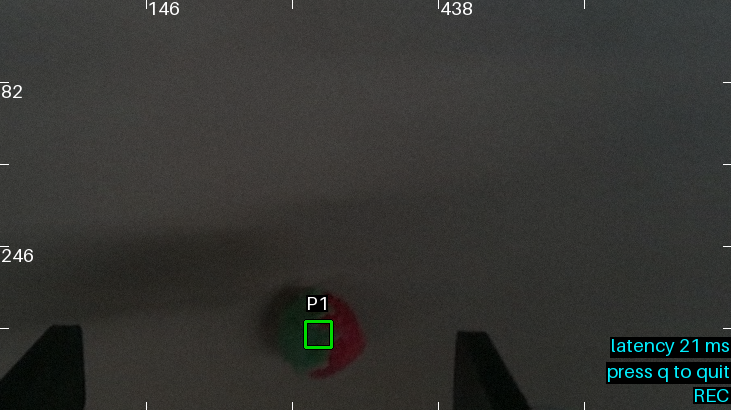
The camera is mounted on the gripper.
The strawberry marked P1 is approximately four centimetres in width.
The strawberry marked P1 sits twenty-three centimetres from the camera.
